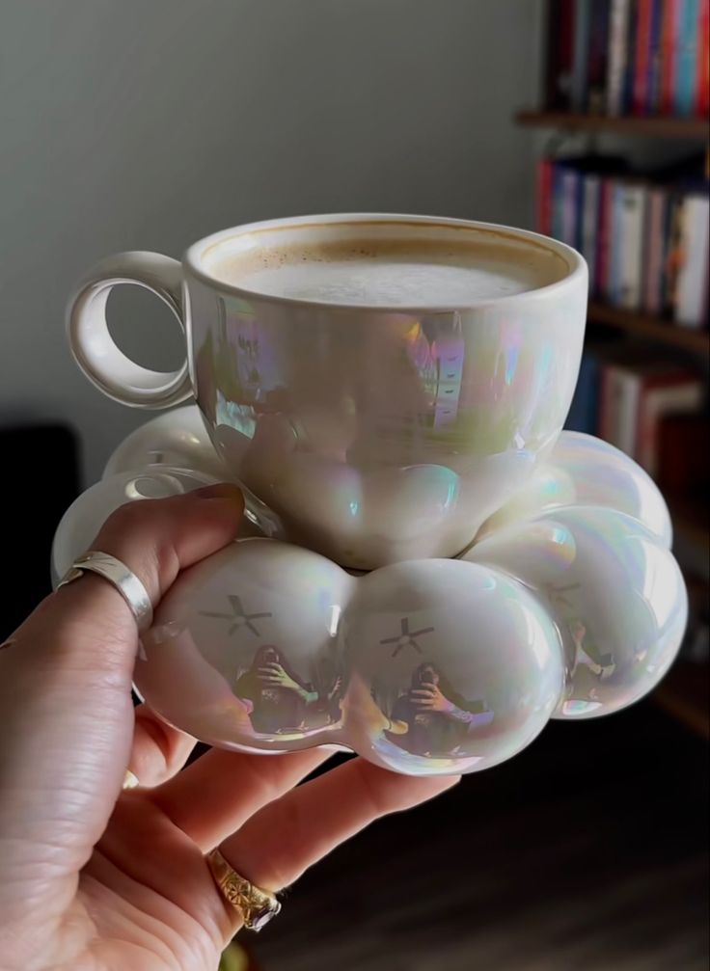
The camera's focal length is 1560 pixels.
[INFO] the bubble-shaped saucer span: 14 centimeters
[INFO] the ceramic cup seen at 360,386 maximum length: 11 centimeters
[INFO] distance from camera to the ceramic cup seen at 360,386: 33 centimeters
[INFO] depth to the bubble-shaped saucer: 33 centimeters
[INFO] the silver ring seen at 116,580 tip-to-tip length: 2 centimeters
